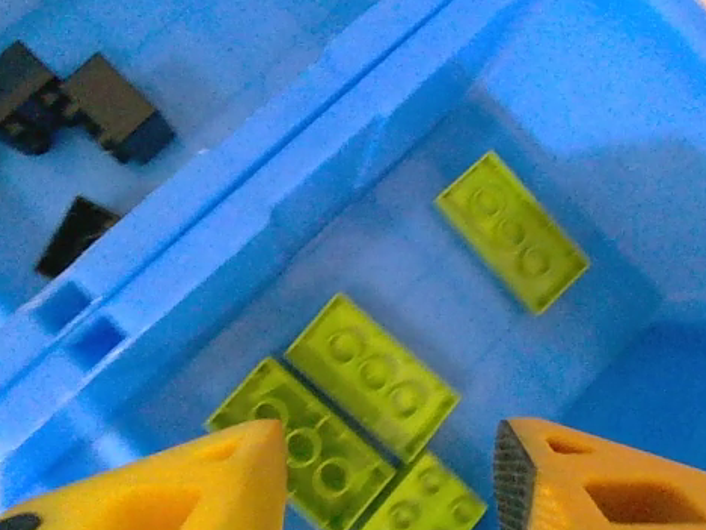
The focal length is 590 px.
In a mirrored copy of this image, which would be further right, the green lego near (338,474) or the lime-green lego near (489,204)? the green lego
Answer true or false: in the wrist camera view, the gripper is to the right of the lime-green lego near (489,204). false
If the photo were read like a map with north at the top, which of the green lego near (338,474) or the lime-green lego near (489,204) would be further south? the green lego
